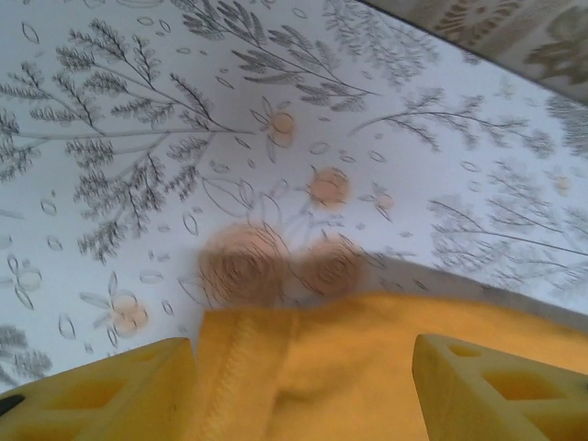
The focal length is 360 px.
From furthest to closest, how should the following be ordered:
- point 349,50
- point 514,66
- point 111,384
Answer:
point 514,66, point 349,50, point 111,384

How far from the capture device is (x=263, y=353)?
132 millimetres

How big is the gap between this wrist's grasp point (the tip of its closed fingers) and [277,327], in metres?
0.04

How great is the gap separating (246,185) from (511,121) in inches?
6.32

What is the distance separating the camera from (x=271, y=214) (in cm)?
16.8

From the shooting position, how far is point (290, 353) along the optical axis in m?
0.14

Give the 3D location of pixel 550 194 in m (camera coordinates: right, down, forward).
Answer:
(0.149, -0.016, 0.209)

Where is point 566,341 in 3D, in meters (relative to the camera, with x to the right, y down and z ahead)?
(0.137, 0.061, 0.180)

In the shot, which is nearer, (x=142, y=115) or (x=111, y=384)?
(x=111, y=384)

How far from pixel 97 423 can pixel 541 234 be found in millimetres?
227

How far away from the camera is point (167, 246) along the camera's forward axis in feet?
0.51

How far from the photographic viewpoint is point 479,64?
208mm

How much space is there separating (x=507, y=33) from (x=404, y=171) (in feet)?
0.37

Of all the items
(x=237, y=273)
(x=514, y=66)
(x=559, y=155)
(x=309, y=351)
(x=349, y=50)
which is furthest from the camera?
(x=514, y=66)

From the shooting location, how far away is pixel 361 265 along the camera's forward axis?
0.574ft

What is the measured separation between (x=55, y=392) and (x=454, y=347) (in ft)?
0.27

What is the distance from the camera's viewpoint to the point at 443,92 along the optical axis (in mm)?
200

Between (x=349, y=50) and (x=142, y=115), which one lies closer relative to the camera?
(x=142, y=115)

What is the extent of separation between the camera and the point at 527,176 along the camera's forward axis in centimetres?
20.6

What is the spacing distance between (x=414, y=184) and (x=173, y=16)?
0.14m

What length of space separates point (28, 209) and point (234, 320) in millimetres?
96

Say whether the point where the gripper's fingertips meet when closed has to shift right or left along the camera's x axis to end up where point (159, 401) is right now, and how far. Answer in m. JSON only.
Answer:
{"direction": "left", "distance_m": 0.030}

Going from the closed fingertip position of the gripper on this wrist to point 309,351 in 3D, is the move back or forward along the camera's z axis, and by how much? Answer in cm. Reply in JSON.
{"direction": "forward", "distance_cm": 4.7}

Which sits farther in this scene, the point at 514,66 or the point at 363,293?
the point at 514,66

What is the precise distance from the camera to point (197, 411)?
122 millimetres

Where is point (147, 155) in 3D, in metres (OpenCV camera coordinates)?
(-0.066, -0.029, 0.158)

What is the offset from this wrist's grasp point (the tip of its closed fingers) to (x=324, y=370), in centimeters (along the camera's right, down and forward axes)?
(0.9, 2.6, 5.0)
